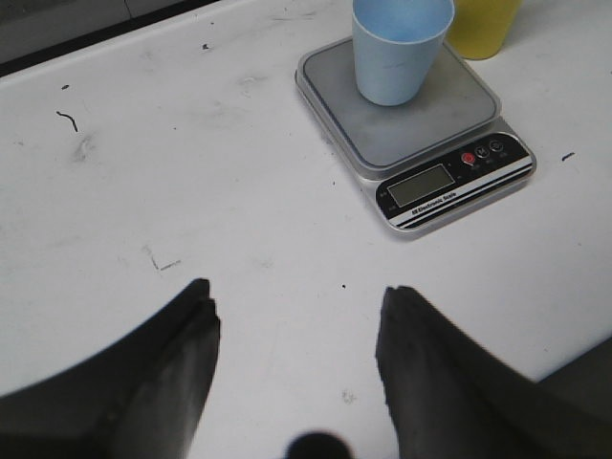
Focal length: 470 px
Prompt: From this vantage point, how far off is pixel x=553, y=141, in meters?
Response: Roughly 0.437m

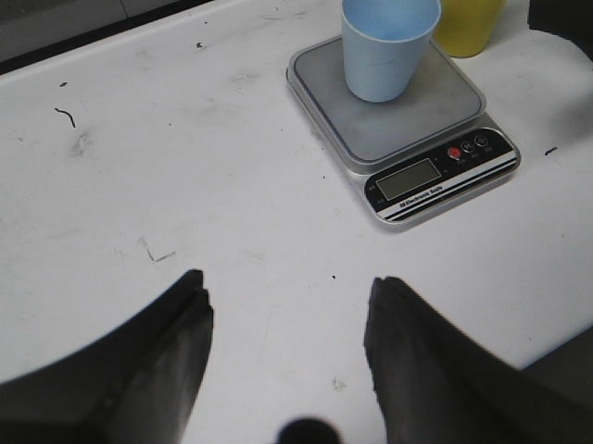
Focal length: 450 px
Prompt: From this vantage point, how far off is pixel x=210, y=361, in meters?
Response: Roughly 0.346m

